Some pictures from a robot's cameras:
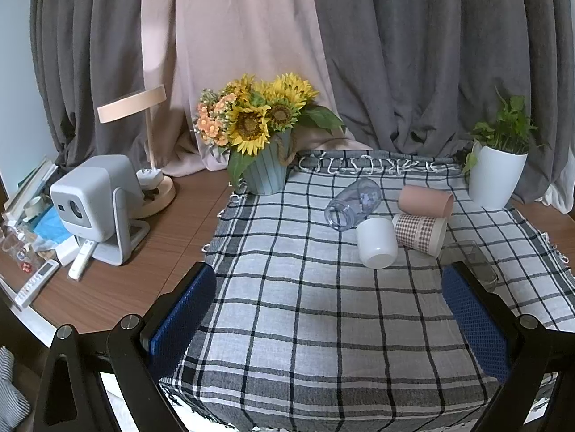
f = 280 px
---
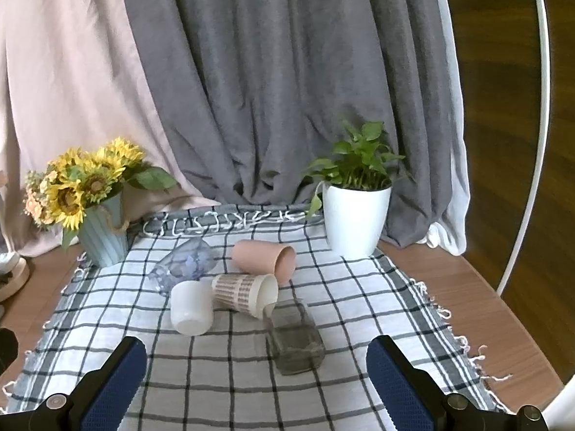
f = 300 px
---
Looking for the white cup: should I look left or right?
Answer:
left
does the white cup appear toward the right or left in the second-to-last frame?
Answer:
right
